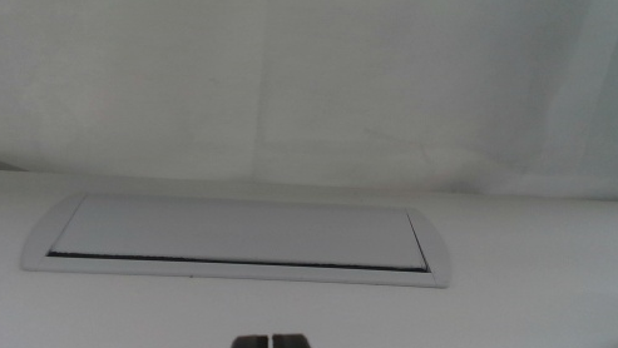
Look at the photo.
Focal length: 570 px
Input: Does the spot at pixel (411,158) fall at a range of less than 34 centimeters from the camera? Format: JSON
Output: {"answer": false}
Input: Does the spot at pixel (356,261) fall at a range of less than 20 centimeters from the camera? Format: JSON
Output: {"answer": false}
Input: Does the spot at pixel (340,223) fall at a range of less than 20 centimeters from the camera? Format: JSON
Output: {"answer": false}
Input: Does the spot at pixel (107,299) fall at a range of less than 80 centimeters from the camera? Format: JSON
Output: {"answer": true}
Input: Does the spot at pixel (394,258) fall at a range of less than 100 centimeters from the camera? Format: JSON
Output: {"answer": true}
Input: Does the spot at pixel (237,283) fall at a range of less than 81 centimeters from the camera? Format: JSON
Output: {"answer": true}
